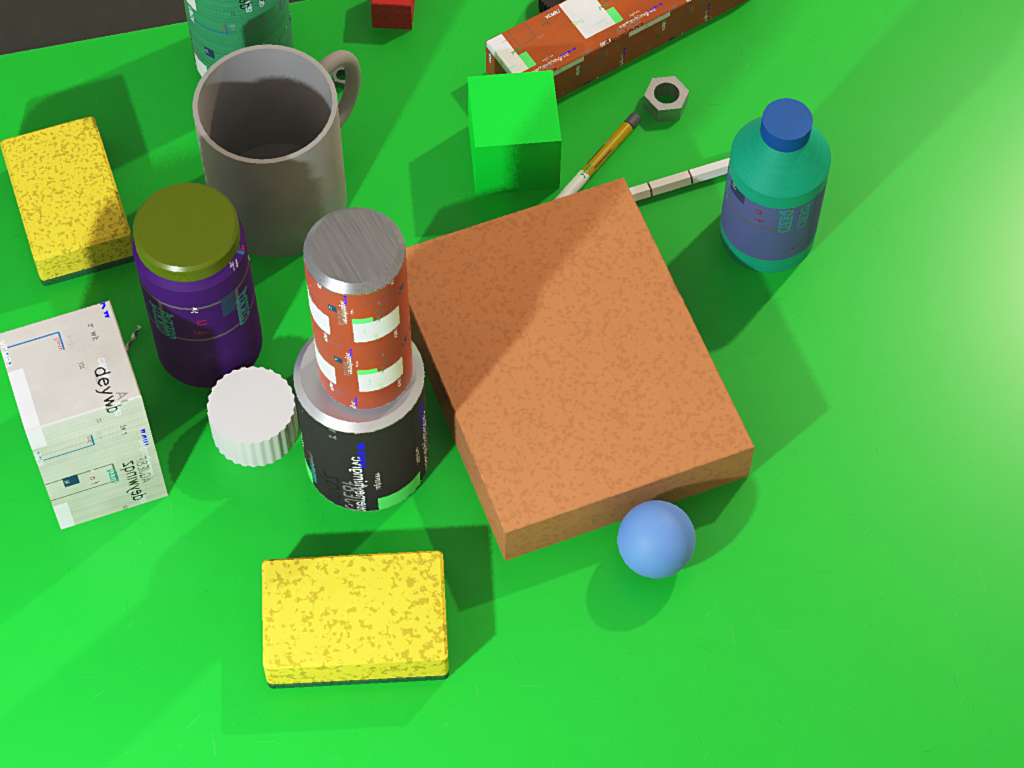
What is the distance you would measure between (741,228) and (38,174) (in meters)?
0.440

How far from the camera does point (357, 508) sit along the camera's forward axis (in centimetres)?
145.1

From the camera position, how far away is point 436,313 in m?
1.478

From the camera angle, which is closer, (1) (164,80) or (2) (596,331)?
(2) (596,331)

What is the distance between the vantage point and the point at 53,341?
136.8cm

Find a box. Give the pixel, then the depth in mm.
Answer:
(83, 414), 1347 mm

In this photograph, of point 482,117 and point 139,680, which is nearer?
point 139,680

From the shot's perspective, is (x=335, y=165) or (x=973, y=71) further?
(x=973, y=71)

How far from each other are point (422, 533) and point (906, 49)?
0.475 meters

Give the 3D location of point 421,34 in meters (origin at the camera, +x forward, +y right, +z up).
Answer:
(1.627, -0.060, 0.233)

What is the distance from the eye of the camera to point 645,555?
1.406 metres

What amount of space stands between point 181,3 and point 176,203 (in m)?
0.688

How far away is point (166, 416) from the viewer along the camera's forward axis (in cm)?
148.8

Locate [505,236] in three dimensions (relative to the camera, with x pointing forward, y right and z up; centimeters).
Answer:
(150.4, -0.4, 9.1)

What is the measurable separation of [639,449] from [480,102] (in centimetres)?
25.6

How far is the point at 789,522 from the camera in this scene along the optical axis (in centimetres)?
145.7

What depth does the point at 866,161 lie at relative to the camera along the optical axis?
1581 millimetres

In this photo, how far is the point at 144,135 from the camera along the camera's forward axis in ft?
5.207
